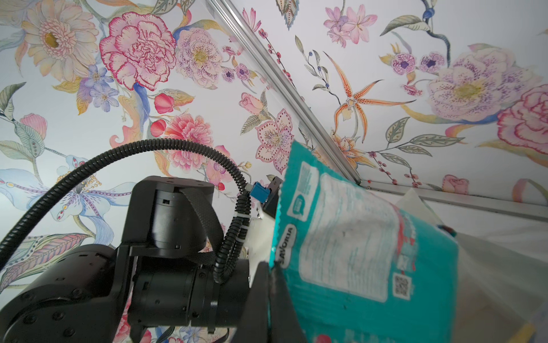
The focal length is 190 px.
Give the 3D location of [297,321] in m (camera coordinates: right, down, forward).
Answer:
(0.010, 0.047, 0.060)

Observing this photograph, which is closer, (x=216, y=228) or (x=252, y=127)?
(x=216, y=228)

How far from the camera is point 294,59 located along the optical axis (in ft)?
1.60

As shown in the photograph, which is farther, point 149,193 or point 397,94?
point 397,94

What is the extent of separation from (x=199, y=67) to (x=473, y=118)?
1.877 ft

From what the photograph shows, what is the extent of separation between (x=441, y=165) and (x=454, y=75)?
0.21 meters

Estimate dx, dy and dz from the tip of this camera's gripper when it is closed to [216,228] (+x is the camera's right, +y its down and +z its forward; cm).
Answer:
(-4.3, 0.4, 7.5)

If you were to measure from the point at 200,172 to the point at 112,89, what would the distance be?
25.4 centimetres

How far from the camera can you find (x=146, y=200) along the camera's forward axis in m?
0.16

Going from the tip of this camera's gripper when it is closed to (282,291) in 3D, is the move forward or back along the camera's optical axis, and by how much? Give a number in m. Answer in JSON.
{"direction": "back", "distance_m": 0.023}

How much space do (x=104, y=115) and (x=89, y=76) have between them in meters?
0.08

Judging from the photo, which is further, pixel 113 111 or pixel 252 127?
pixel 252 127

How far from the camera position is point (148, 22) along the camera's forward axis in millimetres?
444

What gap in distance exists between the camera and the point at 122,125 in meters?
0.43

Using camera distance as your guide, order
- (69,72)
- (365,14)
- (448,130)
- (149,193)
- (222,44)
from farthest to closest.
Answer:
(222,44) → (69,72) → (448,130) → (365,14) → (149,193)

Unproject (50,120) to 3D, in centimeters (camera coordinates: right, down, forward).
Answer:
(-43.6, -7.8, 38.5)

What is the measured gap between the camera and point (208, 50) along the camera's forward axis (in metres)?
0.50

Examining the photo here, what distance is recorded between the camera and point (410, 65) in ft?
1.09

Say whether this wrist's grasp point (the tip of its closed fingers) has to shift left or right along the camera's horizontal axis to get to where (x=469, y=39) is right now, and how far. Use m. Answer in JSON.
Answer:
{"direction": "right", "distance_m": 0.281}

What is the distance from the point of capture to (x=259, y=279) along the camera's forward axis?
0.257 ft

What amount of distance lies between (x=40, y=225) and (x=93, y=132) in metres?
0.20

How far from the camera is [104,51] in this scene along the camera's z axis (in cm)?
41.4

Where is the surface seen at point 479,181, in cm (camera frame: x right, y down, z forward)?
(43.6, 3.6, 39.2)

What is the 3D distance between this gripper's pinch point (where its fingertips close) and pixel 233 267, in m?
0.11

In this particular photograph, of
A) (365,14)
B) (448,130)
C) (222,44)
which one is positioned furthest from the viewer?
(222,44)

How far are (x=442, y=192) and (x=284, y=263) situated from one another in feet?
1.85

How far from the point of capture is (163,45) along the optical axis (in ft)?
1.50
